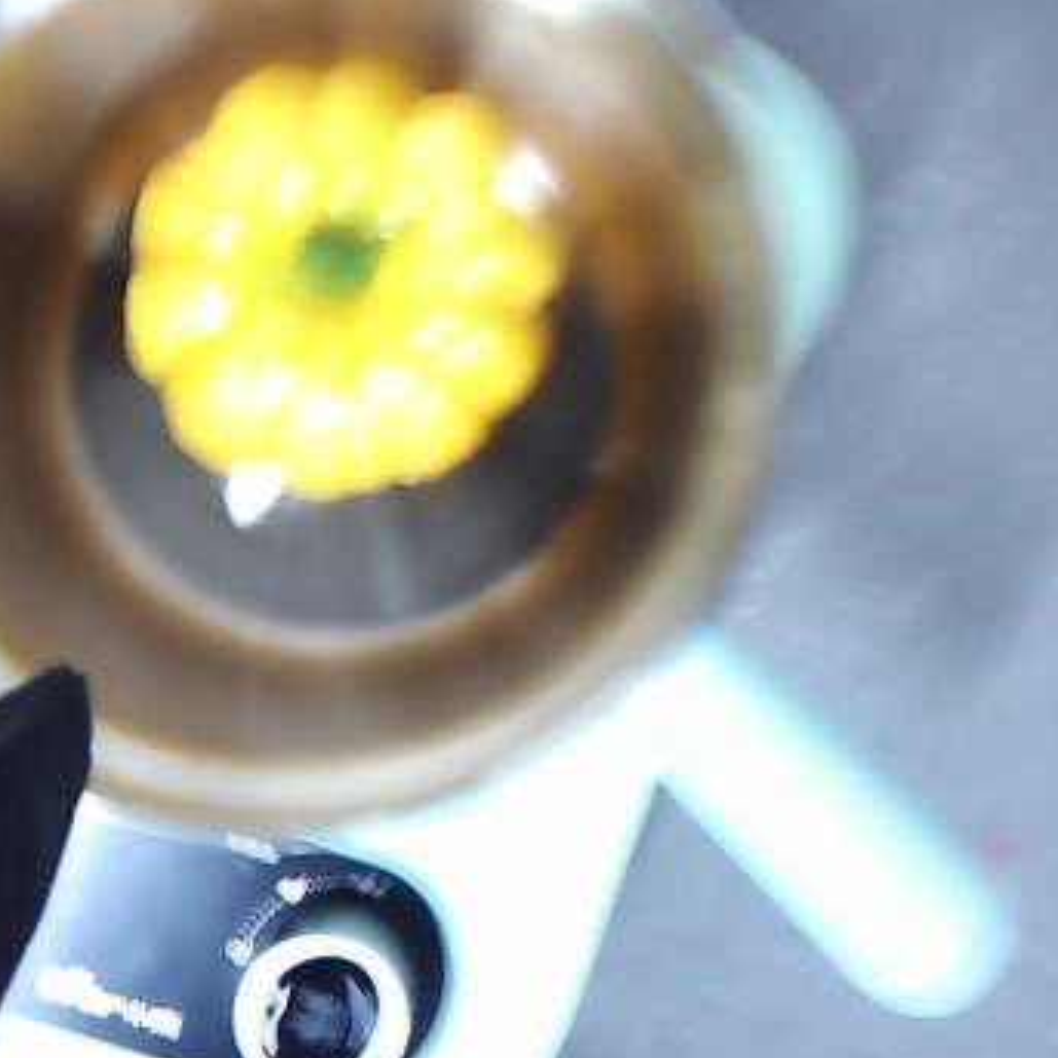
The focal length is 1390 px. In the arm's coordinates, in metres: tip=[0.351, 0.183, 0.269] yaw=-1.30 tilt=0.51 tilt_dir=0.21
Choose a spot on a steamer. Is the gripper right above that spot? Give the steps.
Steamer: pixel (667, 532)
Going straight down, the gripper lands at: (579, 648)
Offset right in the picture ≈ 0.014 m
Offset up in the picture ≈ 0.019 m
Picture right, in the arm's axes = (cos(yaw), sin(yaw)) = (cos(-1.30), sin(-1.30)) = (0.267, -0.964)
Picture up, in the arm's axes = (-sin(yaw), cos(yaw)) = (0.964, 0.267)
Move = offset right × picture right + offset up × picture up = 0.014 × (0.267, -0.964) + 0.019 × (0.964, 0.267) = (0.022, -0.008) m
Target = tip + move = (0.351, 0.183) + (0.022, -0.008) = (0.373, 0.175) m
Length of the move = √(0.022² + (-0.008)²) = 0.023 m
Lined up (within 0.02 m)? 0.023 ≥ 0.02, so no
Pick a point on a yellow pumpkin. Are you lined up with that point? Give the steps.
Yellow pumpkin: pixel (340, 269)
Going straight down, the gripper lands at: (579, 648)
Offset right in the picture ≈ -0.044 m
Offset up in the picture ≈ 0.065 m
Picture right, in the arm's axes = (cos(yaw), sin(yaw)) = (cos(-1.30), sin(-1.30)) = (0.267, -0.964)
Picture up, in the arm's axes = (-sin(yaw), cos(yaw)) = (0.964, 0.267)
Move = offset right × picture right + offset up × picture up = -0.044 × (0.267, -0.964) + 0.065 × (0.964, 0.267) = (0.051, 0.060) m
Target = tip + move = (0.351, 0.183) + (0.051, 0.060) = (0.402, 0.243) m
Length of the move = √(0.051² + 0.060²) = 0.079 m
Lined up (within 0.02 m)? 0.079 ≥ 0.02, so no
